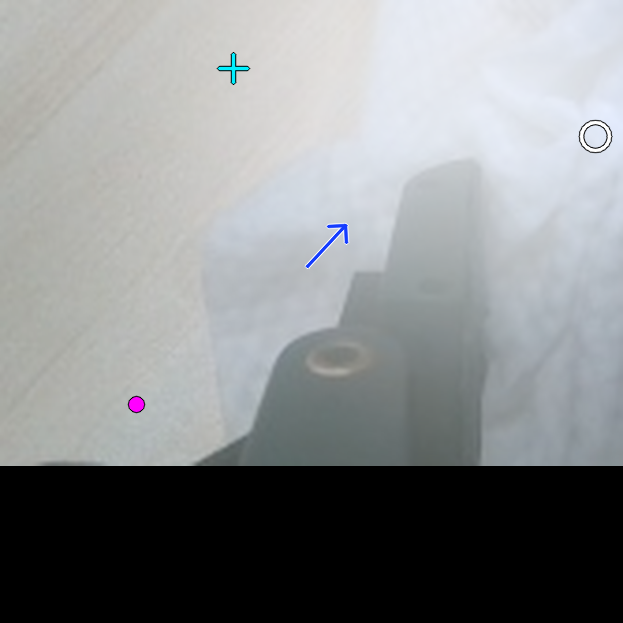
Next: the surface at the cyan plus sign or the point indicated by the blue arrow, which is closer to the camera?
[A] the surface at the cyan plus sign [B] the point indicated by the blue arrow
B
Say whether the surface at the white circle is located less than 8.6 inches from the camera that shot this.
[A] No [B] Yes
B
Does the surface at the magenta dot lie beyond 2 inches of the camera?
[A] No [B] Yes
B
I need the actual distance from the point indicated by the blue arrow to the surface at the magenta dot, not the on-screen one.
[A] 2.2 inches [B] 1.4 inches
B
